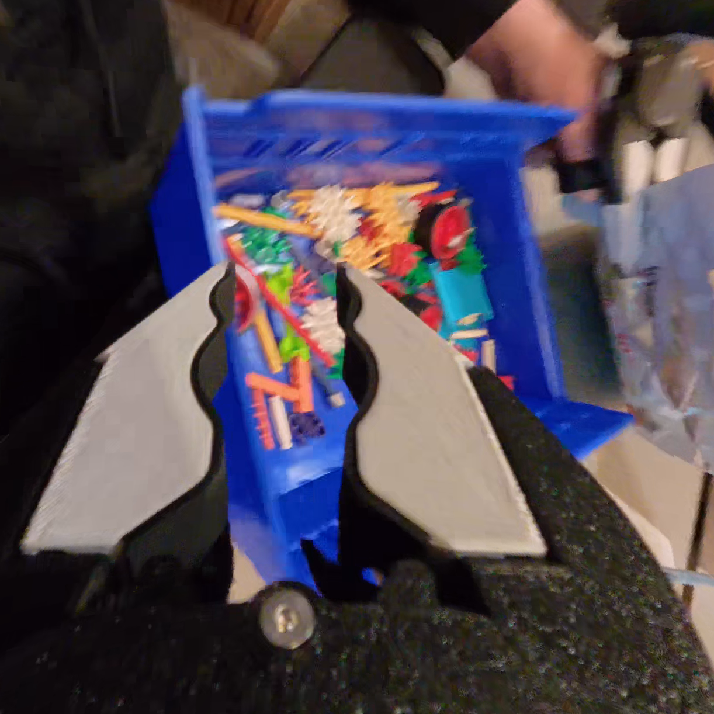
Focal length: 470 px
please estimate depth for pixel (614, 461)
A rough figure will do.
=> 515mm.
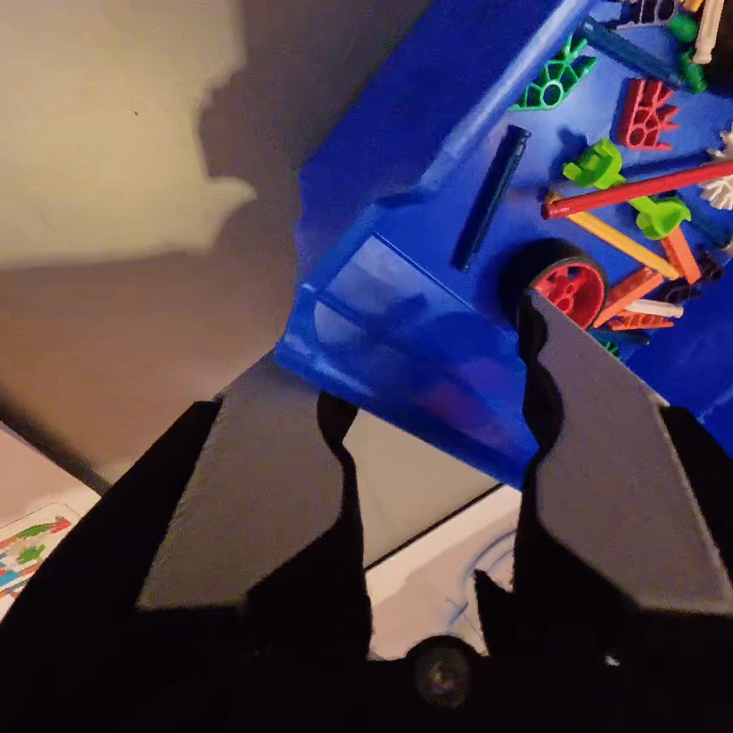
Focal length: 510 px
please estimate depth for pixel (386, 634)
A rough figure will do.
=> 345mm.
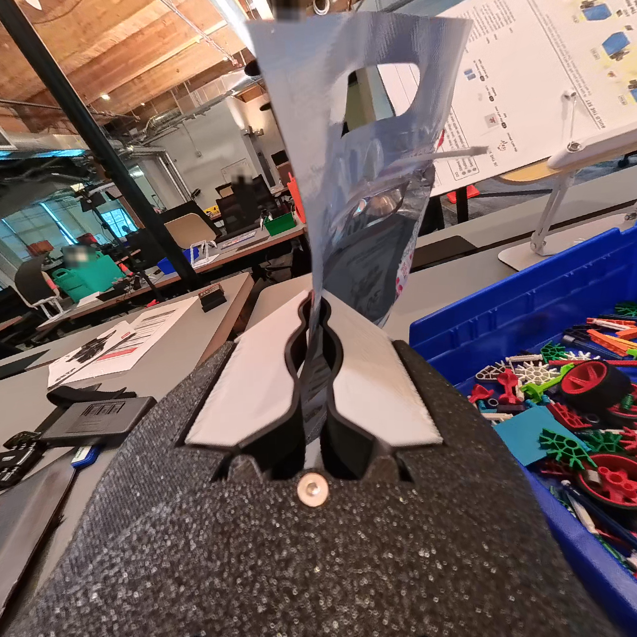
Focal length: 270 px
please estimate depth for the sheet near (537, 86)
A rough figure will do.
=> 342mm.
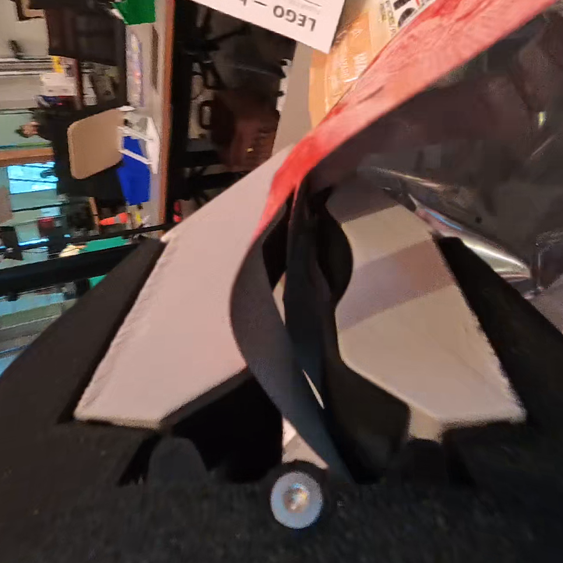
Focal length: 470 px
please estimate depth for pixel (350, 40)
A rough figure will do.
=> 243mm.
